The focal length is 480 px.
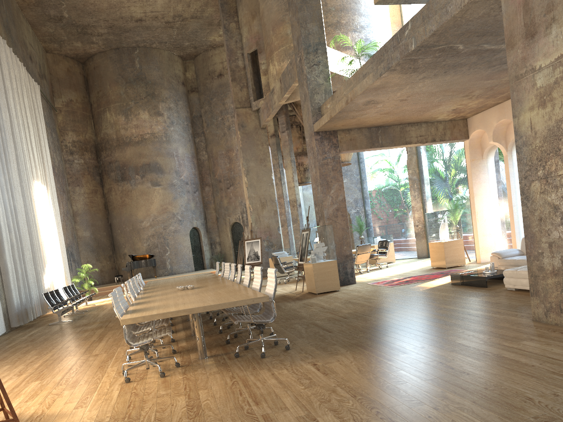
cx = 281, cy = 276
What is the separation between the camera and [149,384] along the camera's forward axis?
524cm

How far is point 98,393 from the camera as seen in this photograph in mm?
5145

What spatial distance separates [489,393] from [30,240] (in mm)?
14439

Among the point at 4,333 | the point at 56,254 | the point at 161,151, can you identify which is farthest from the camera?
the point at 161,151

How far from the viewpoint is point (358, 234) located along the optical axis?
1905 centimetres

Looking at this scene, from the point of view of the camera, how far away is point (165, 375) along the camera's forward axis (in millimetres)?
5558

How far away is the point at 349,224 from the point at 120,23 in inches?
524

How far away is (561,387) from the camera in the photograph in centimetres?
356

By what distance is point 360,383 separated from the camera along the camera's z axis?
430cm

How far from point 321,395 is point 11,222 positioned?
11.8m

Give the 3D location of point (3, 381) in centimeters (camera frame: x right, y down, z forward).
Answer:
(-367, 139, 639)

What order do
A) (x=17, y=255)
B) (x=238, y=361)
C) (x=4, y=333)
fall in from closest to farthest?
(x=238, y=361) → (x=4, y=333) → (x=17, y=255)

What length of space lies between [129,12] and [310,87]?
12652 mm

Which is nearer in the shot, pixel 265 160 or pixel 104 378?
pixel 104 378

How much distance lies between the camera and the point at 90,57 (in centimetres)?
2389

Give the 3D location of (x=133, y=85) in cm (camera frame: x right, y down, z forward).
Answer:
(-717, -928, 2348)

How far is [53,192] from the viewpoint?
18795 mm

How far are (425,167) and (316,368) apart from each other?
29608 millimetres

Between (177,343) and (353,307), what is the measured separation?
3093mm

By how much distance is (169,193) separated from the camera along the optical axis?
24.2 m

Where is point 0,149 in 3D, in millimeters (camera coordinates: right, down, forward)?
(-7557, -3425, 13009)

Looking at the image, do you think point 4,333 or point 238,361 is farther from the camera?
point 4,333

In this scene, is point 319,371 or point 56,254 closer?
point 319,371
